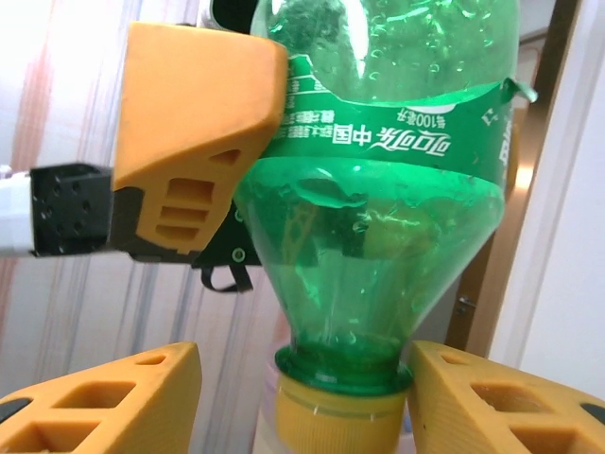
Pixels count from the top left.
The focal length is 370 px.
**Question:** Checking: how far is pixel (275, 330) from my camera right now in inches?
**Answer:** Maybe 32.6 inches.

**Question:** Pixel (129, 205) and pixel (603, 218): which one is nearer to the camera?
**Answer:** Pixel (129, 205), by the look of it.

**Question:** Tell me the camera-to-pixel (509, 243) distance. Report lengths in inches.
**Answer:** 29.2 inches.

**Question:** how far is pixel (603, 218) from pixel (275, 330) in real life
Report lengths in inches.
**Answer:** Around 25.4 inches.

